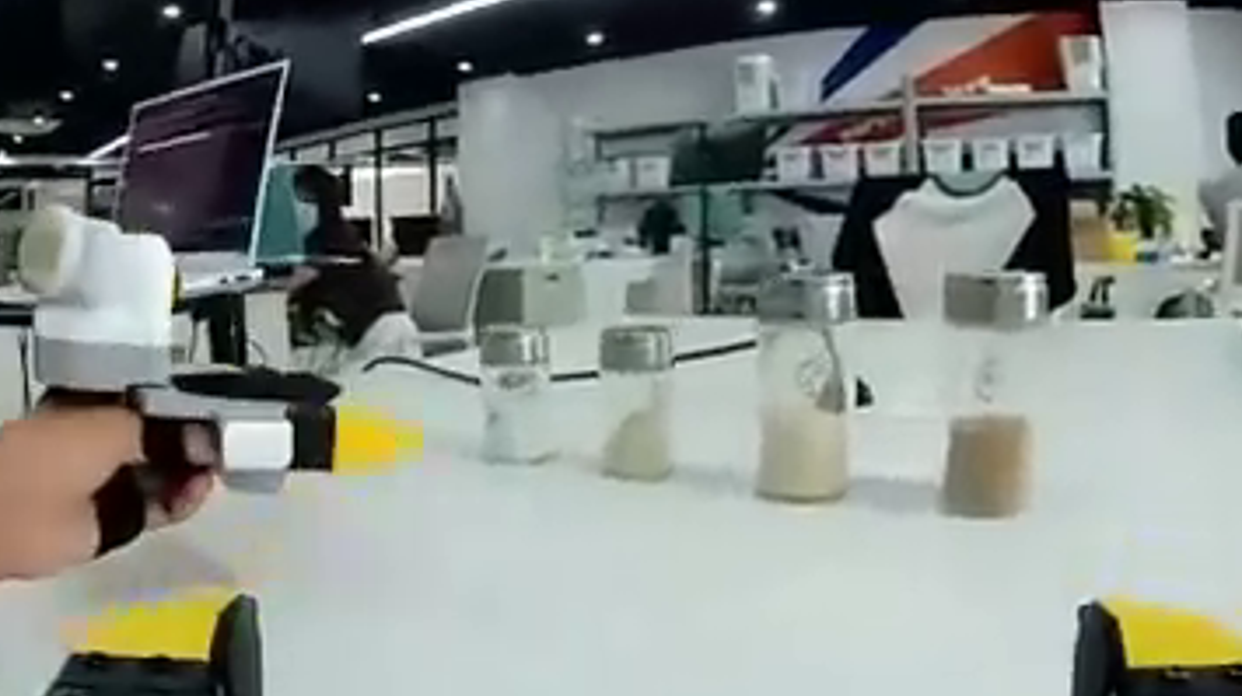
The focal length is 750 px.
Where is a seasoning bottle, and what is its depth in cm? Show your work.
Position in the image: (802, 306)
Edges: (762, 387), (850, 388)
Apparent size = sqrt((850 - 762)**2 + (388 - 387)**2) = 88 px
True size ~ 4.7 cm
Distance from the camera = focal length * true size / apparent size = 750 * 4.7 / 88 = 40.1 cm
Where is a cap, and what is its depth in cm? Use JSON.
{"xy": [1005, 299], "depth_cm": 33.4}
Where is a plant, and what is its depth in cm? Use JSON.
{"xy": [1145, 208], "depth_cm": 265.8}
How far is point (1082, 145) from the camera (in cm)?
435.7
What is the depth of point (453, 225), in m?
5.86
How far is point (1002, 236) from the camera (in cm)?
116.1
